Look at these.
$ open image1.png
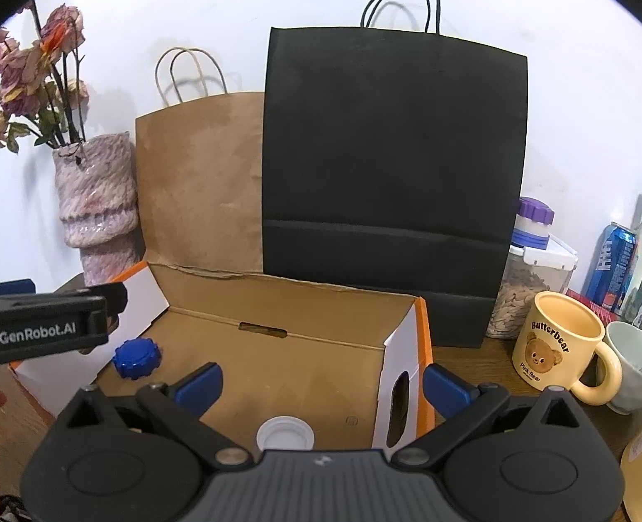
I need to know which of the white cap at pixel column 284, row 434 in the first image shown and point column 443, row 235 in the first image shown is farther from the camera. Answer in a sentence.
Out of the white cap at pixel column 284, row 434 in the first image shown and point column 443, row 235 in the first image shown, the one further from the camera is point column 443, row 235 in the first image shown.

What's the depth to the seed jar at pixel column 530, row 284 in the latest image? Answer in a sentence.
Measured from the camera, the seed jar at pixel column 530, row 284 in the latest image is 29.7 centimetres away.

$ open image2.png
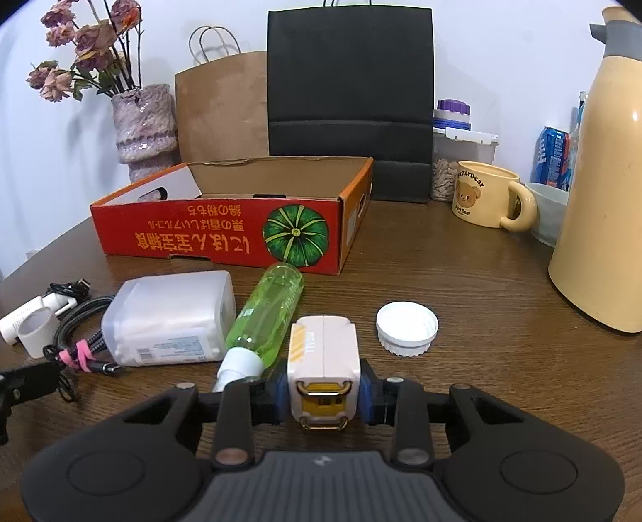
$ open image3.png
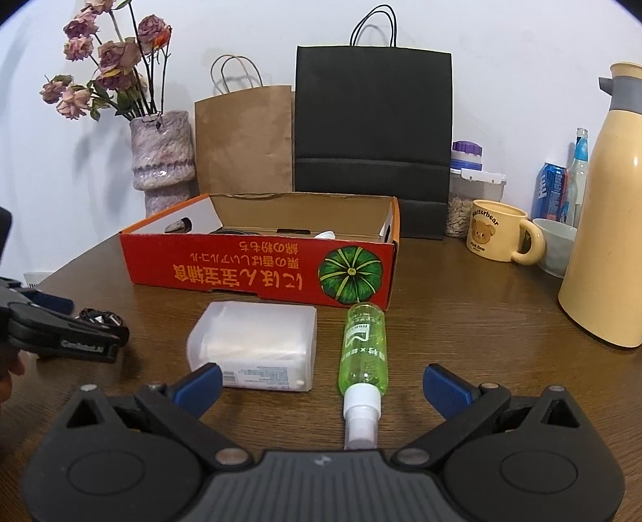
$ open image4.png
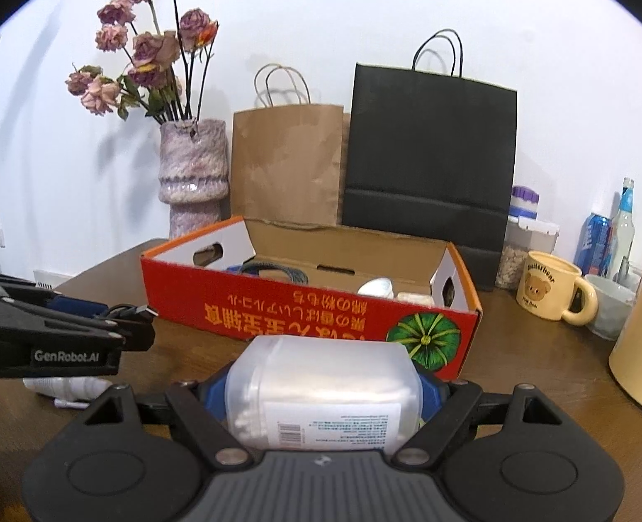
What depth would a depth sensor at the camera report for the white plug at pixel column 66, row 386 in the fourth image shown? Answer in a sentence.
From the look of it, the white plug at pixel column 66, row 386 in the fourth image shown is 16.6 centimetres from the camera.

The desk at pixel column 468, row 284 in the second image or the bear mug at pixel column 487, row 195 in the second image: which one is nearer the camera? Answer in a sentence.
Of the desk at pixel column 468, row 284 in the second image and the bear mug at pixel column 487, row 195 in the second image, nearest the camera position is the desk.

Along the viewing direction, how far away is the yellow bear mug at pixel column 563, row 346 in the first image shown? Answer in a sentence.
The range from the camera to the yellow bear mug at pixel column 563, row 346 in the first image shown is 22.3 centimetres.

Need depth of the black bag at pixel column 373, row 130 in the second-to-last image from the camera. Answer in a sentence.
The depth at the black bag at pixel column 373, row 130 in the second-to-last image is 46.2 centimetres.

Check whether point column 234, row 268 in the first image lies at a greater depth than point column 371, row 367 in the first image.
Yes.

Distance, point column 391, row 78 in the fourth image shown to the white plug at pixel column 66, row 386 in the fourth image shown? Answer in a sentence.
A straight line from point column 391, row 78 in the fourth image shown to the white plug at pixel column 66, row 386 in the fourth image shown would be 53.1 centimetres long.

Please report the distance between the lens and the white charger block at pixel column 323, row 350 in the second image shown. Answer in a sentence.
The z-distance from the camera to the white charger block at pixel column 323, row 350 in the second image shown is 12.9 centimetres.

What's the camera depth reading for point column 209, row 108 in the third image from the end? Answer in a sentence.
The camera sees point column 209, row 108 in the third image from the end at a depth of 50.5 centimetres.

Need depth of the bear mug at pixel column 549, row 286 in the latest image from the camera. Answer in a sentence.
From the lens, the bear mug at pixel column 549, row 286 in the latest image is about 34.7 centimetres away.

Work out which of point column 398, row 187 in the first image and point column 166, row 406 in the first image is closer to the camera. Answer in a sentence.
Of point column 166, row 406 in the first image and point column 398, row 187 in the first image, the one nearer the lens is point column 166, row 406 in the first image.

